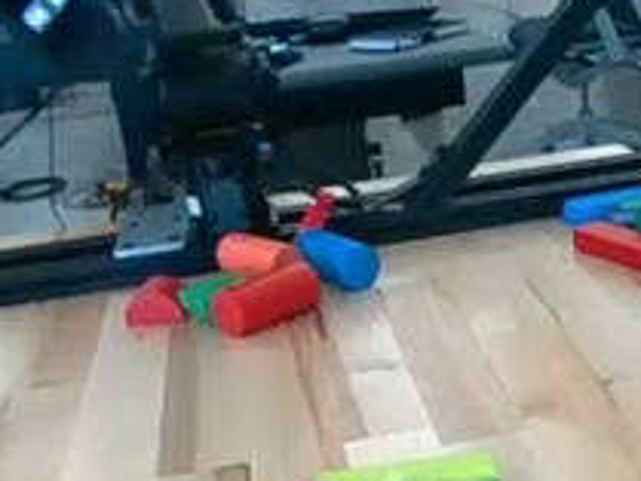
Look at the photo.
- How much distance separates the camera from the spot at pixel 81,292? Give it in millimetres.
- about 736 millimetres
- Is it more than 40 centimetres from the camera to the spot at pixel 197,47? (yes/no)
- yes
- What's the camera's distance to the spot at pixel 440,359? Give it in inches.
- about 21.4 inches
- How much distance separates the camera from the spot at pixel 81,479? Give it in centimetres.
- about 47.9 centimetres
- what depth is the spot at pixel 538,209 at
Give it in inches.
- about 29.7 inches
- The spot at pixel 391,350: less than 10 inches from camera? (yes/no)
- no
